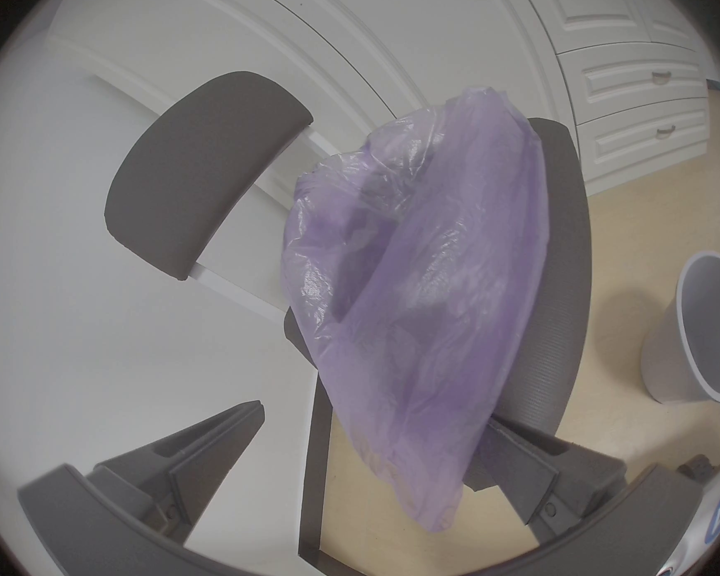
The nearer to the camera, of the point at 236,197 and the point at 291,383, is the point at 236,197.
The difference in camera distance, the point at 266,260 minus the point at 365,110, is 37.7 centimetres.
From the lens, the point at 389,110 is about 38.5 centimetres away.
